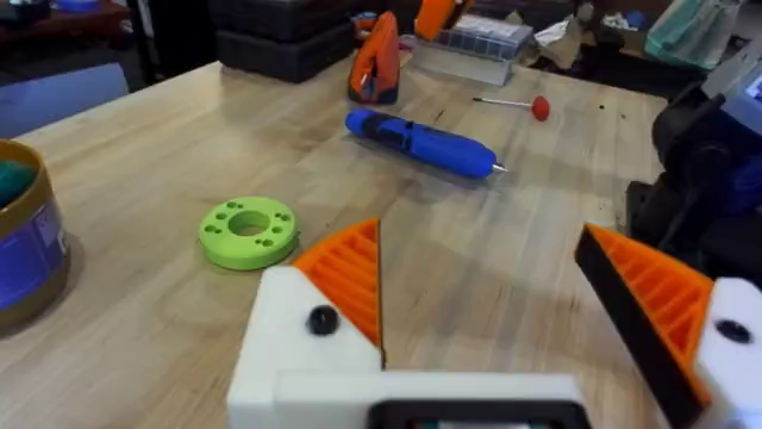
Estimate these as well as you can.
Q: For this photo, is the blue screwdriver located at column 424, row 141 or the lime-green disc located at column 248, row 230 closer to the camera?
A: lime-green disc
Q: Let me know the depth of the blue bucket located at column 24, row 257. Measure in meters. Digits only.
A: 0.295
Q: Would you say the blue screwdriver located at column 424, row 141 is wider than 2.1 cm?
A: yes
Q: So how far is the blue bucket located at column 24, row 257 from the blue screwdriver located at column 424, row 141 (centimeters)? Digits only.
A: 40.1
